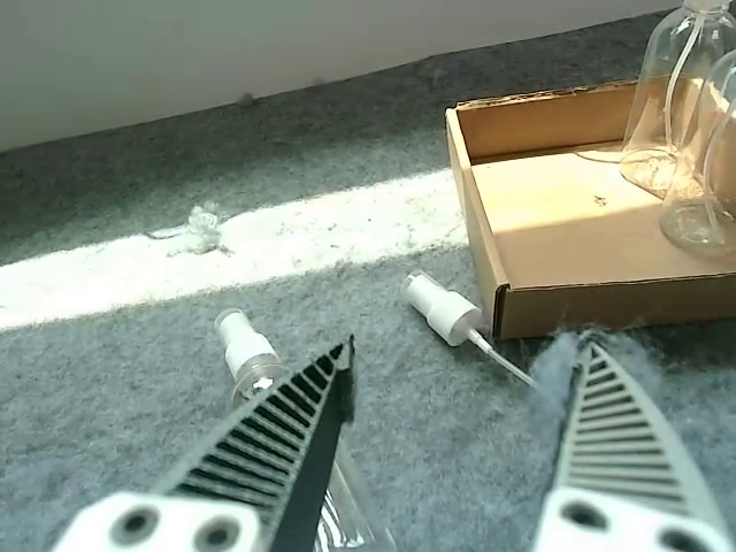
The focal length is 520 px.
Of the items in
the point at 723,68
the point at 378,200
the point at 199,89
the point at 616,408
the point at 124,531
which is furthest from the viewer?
the point at 199,89

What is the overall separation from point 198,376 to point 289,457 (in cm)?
19.0

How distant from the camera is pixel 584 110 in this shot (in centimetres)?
33.1

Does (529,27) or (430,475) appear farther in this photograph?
(529,27)

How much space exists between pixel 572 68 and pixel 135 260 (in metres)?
0.358

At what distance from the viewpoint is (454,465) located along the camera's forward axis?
0.732 feet

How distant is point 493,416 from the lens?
0.770 ft

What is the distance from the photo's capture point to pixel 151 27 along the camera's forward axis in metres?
0.399

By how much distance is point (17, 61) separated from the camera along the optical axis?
400 mm

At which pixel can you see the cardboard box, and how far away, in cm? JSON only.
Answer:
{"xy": [575, 304], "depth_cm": 23.6}

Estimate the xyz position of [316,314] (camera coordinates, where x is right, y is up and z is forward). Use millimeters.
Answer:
(-28, -22, 286)

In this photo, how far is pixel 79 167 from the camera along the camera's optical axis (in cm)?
41.2

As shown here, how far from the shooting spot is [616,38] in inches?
17.17

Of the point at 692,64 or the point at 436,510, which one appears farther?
the point at 692,64

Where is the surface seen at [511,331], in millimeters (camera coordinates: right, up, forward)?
(69, -27, 250)

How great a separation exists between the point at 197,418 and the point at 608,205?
0.259 m

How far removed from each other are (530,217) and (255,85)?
0.266 metres

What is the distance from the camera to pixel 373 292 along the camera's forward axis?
29.1 cm
